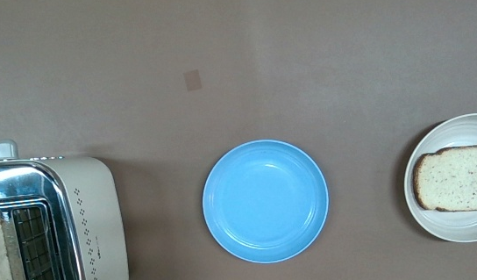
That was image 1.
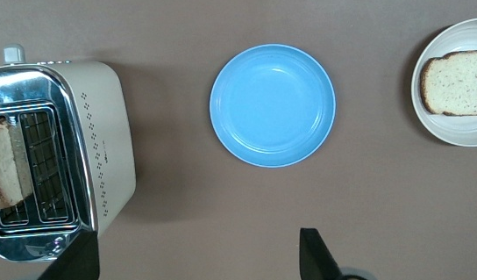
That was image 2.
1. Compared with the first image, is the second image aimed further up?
no
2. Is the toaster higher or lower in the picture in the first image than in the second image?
lower
